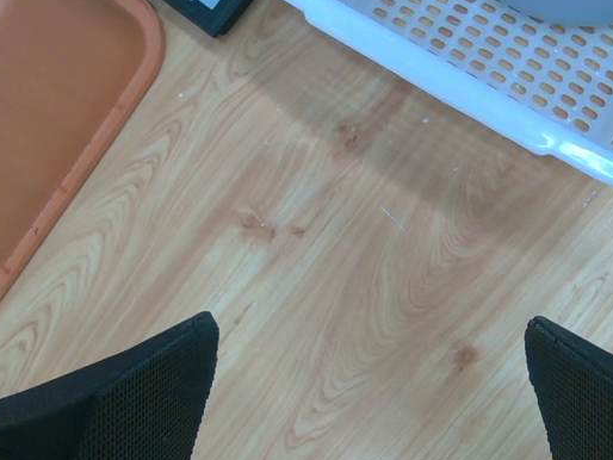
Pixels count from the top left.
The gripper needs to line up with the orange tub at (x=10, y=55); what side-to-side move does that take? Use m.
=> 0.224 m left
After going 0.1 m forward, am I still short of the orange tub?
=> yes
